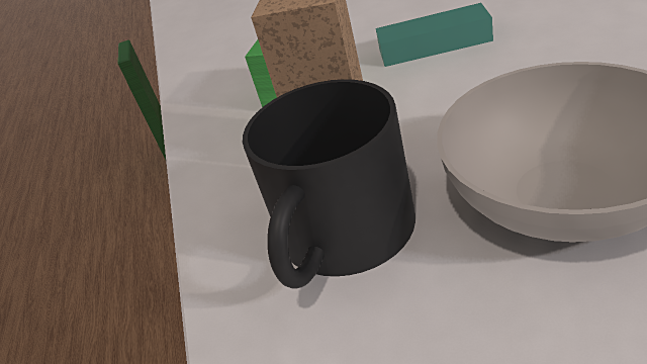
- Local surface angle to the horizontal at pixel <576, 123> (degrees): 46
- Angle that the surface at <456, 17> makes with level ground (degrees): 0
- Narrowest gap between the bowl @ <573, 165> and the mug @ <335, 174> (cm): 1.8
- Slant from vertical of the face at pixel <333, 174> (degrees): 0
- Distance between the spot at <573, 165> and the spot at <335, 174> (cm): 15.8
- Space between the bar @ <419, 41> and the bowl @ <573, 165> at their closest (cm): 13.8
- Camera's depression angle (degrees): 37
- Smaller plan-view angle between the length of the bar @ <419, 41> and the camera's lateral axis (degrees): 3
